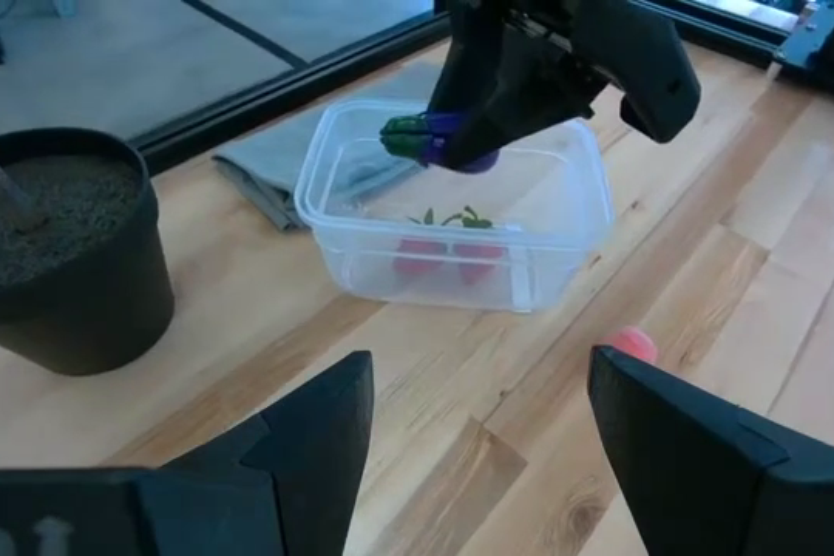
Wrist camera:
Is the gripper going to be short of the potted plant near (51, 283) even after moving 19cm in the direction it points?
no
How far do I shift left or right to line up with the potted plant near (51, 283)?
It comes to 18.0cm to the left.
